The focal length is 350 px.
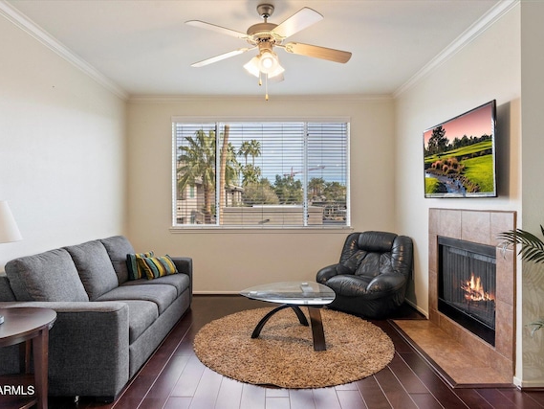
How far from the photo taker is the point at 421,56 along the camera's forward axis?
353cm

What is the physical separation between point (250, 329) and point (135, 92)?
342 centimetres

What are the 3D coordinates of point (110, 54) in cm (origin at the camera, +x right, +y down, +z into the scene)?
(-160, -148, 342)

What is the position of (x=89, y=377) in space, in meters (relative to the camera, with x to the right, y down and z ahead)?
(-1.18, 1.12, 2.24)

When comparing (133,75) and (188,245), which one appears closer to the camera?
(133,75)

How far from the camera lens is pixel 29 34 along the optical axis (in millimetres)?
2864

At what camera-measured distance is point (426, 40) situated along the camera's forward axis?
3.17m

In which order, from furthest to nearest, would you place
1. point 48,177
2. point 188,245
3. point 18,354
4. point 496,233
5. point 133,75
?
point 188,245 > point 133,75 > point 48,177 > point 496,233 > point 18,354

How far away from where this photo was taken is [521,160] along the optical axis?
7.92 ft

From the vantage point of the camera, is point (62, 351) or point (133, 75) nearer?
point (62, 351)

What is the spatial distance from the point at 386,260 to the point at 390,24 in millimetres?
2657

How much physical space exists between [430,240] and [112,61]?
12.7 ft

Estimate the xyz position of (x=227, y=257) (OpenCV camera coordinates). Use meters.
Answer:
(-0.63, 0.74, 4.85)

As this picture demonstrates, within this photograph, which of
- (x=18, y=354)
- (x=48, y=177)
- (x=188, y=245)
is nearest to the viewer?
(x=18, y=354)

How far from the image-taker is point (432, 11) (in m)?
2.68

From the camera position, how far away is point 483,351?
2784 millimetres

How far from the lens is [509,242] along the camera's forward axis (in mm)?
2358

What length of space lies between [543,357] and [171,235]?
4174mm

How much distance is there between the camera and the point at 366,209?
488 centimetres

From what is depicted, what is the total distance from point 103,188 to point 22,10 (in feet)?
6.64

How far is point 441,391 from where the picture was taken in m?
2.42

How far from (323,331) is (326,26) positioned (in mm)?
2637

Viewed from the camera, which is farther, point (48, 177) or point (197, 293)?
point (197, 293)
